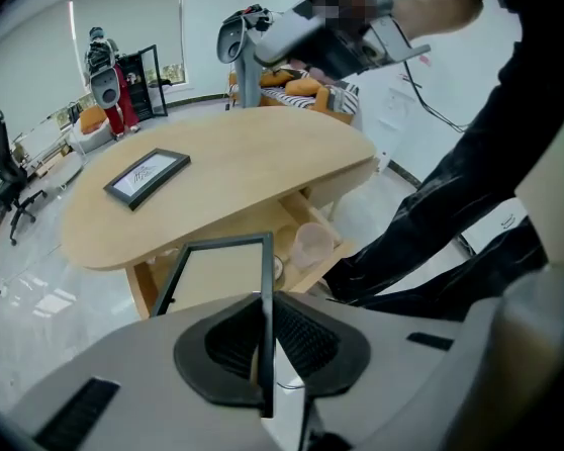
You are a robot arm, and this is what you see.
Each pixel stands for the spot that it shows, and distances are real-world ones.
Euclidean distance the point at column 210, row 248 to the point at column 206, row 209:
9.1 cm
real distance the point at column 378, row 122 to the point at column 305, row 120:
104.9 cm
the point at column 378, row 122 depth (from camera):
106.3 cm
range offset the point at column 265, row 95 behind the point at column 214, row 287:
122.9 cm
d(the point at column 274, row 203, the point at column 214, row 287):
28.0 cm
